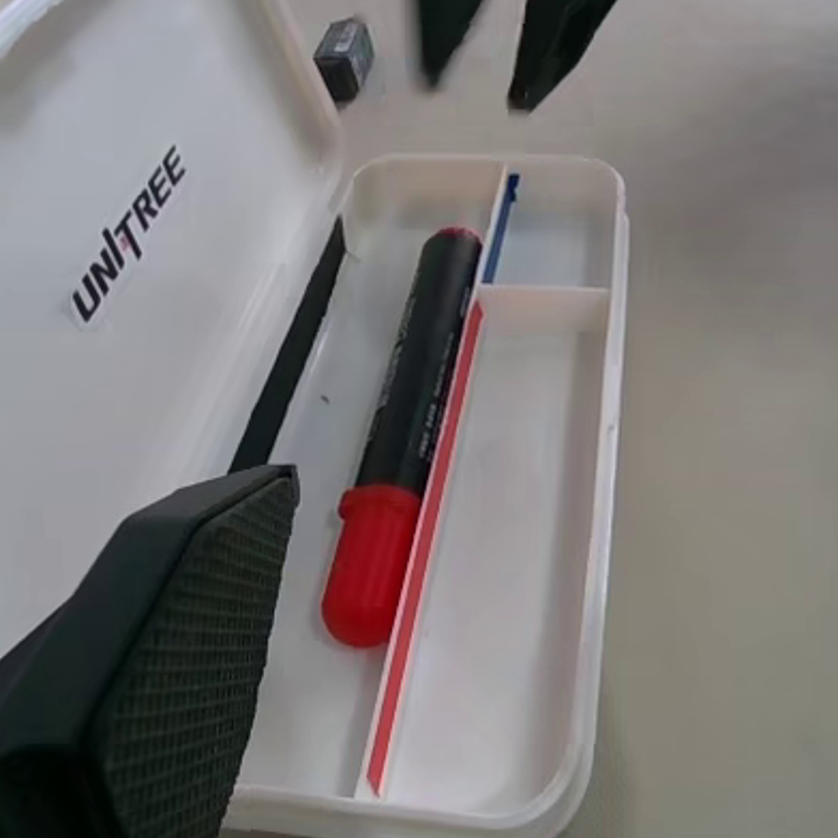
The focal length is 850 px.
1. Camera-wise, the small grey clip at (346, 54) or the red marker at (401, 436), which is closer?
red marker
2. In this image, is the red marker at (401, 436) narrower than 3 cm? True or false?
True
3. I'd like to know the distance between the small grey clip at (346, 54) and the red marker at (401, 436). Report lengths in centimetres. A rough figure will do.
17
